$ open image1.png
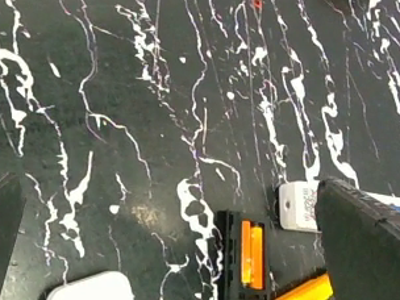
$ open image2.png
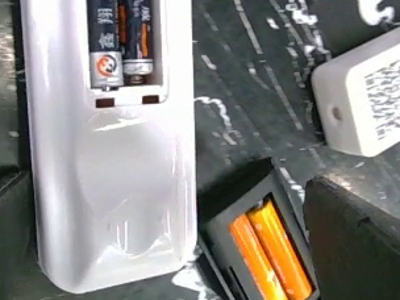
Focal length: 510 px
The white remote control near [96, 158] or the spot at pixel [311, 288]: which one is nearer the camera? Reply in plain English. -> Between the white remote control near [96, 158] and the spot at pixel [311, 288], the one more in the foreground is the white remote control near [96, 158].
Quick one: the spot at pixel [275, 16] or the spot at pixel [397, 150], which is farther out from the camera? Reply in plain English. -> Between the spot at pixel [397, 150] and the spot at pixel [275, 16], the greater distance from the camera belongs to the spot at pixel [397, 150].
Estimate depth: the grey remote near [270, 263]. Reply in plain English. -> The grey remote near [270, 263] is at a depth of 0.187 m.
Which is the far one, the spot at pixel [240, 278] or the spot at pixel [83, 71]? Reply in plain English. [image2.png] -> Checking the spot at pixel [240, 278] against the spot at pixel [83, 71], the farther from the camera turns out to be the spot at pixel [240, 278].
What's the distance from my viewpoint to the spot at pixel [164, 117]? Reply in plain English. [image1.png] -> The z-distance from the camera to the spot at pixel [164, 117] is 0.360 m.
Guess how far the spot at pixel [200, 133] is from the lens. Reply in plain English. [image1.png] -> From the look of it, the spot at pixel [200, 133] is 0.376 m from the camera.
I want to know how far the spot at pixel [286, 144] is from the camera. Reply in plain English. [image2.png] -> From the lens, the spot at pixel [286, 144] is about 0.197 m away.
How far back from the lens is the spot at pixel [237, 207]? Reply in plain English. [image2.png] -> The distance between the lens and the spot at pixel [237, 207] is 0.178 m.
